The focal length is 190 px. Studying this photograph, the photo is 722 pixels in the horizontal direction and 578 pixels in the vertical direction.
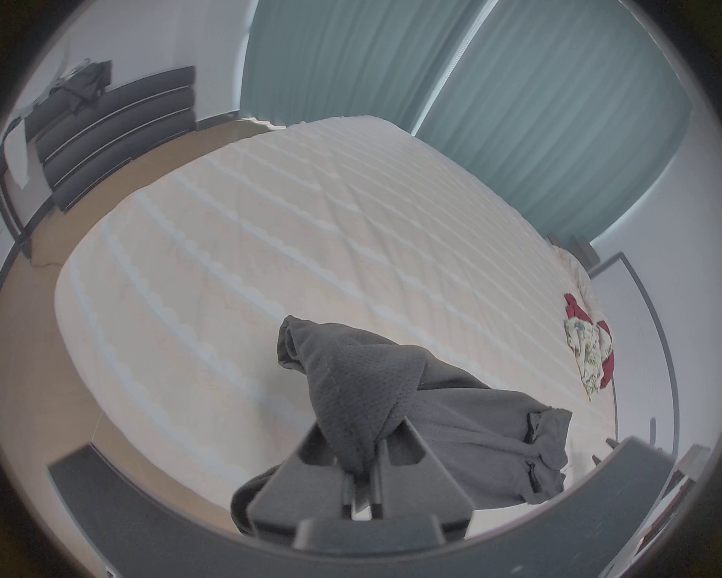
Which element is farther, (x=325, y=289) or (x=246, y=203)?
(x=246, y=203)

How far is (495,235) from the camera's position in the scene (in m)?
0.560

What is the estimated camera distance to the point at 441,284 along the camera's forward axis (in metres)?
0.318

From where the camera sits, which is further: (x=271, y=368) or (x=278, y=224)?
(x=278, y=224)

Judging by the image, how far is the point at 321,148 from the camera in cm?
43.2

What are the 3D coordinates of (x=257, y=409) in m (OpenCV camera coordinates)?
(-0.089, 0.106, 0.143)

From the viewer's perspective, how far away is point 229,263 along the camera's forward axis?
0.203 meters

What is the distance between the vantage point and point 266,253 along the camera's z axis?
0.228 m

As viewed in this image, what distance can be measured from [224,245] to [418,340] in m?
0.277

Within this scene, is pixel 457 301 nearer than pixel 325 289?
No

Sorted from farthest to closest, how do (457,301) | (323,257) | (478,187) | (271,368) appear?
1. (478,187)
2. (457,301)
3. (323,257)
4. (271,368)

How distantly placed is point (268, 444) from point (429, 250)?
1.212 ft

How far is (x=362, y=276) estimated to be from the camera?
0.264m

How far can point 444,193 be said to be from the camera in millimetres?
560

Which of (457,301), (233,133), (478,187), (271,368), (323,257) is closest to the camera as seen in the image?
(271,368)

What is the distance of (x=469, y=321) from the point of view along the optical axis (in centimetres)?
29.9

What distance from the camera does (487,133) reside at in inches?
36.81

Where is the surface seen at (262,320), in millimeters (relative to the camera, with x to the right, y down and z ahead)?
(-99, 33, 186)

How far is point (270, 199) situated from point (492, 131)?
59.09 inches

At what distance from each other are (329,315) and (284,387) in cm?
9.0

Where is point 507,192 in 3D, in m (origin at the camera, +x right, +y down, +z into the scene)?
(1.124, -0.729, 1.160)

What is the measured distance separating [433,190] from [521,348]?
19.16 inches

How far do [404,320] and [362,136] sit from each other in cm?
69.5
